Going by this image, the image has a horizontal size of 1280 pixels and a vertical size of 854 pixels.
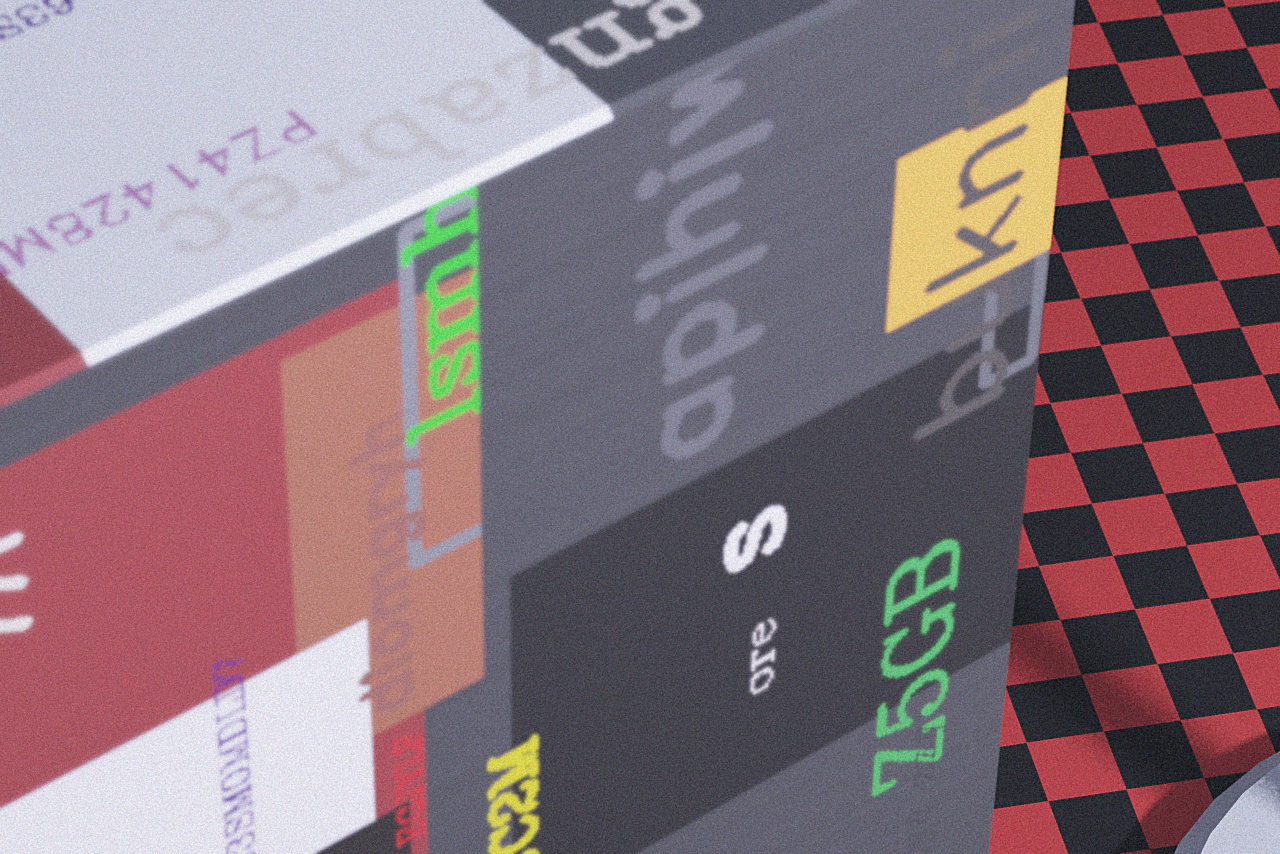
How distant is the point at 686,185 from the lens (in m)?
0.355

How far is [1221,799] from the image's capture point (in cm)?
72.6

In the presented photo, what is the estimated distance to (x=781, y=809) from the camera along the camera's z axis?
418 millimetres

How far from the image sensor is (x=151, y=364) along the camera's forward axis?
0.326 m

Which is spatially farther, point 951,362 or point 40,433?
point 951,362

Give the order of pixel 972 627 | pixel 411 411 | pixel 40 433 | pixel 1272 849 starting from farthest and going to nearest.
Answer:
pixel 1272 849
pixel 972 627
pixel 411 411
pixel 40 433

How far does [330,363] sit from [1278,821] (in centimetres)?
40.6

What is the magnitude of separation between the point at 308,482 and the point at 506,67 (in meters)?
0.036

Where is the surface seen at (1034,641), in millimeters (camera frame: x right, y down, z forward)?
(69, 38, 773)

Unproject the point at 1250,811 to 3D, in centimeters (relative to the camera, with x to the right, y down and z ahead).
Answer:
(10.0, 6.3, 72.0)

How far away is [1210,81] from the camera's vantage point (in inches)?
35.07

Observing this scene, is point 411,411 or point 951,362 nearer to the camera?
point 411,411

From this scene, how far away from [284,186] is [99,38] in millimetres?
24

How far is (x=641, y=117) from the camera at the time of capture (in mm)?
346

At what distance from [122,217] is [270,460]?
23 millimetres

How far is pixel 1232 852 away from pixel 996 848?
1.72 inches

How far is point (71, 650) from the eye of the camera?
0.339m

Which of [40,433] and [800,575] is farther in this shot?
[800,575]

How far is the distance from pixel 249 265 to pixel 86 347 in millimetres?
15

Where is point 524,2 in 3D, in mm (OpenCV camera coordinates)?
(-9, -34, 354)

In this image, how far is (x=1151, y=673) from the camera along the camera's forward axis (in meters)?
0.768

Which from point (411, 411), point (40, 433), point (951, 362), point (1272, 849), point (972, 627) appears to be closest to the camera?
point (40, 433)

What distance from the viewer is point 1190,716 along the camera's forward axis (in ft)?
2.493
